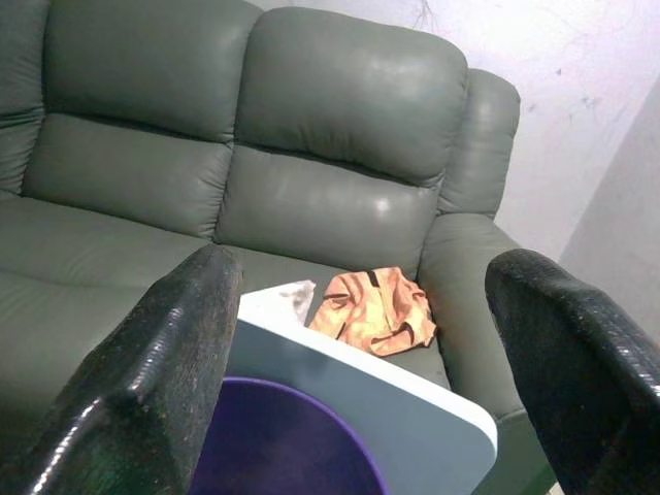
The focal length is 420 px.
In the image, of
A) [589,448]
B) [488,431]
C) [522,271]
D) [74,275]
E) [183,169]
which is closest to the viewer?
[589,448]

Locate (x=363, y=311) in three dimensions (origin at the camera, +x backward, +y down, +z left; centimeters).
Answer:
(-83.0, 13.8, -6.7)

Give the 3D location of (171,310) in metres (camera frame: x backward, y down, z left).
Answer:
(-0.067, 0.011, 0.026)

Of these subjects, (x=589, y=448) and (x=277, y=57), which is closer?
(x=589, y=448)

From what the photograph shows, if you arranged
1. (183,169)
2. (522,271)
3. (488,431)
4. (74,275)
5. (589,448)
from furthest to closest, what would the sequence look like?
(183,169) > (74,275) > (488,431) > (522,271) > (589,448)

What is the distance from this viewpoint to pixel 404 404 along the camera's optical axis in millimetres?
413

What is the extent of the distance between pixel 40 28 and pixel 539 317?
1.277m

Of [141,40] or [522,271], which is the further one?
[141,40]

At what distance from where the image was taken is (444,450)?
1.340ft

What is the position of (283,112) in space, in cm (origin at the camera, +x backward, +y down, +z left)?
(-95.1, -29.6, 10.6)

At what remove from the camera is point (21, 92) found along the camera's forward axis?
1008mm

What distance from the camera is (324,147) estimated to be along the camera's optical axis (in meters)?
0.978

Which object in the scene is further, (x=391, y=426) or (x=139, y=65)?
(x=139, y=65)

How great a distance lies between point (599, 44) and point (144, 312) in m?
1.340

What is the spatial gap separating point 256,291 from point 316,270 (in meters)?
0.159

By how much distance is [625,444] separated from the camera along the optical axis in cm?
5.8

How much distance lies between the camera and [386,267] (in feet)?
3.206

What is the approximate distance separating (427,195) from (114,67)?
0.787 metres

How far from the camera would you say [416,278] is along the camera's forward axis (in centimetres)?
99.0

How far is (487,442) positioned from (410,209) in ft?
2.135

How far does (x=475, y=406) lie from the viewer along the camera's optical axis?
408mm

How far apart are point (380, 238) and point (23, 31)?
966 millimetres

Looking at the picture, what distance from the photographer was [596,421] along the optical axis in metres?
0.063
